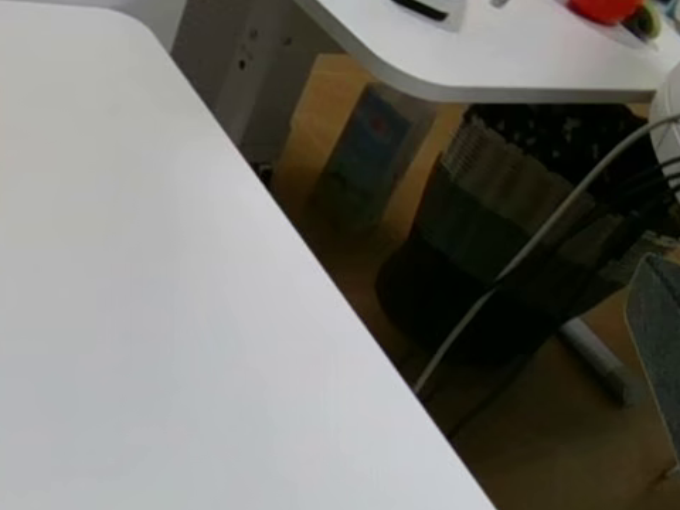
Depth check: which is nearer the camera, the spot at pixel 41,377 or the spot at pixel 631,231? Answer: the spot at pixel 41,377
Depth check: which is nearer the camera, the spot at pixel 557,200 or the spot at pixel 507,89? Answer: the spot at pixel 507,89
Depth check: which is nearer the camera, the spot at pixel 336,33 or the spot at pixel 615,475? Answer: the spot at pixel 336,33
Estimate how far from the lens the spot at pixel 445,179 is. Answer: 1.68 meters
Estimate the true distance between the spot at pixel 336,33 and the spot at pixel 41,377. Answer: 0.48 meters
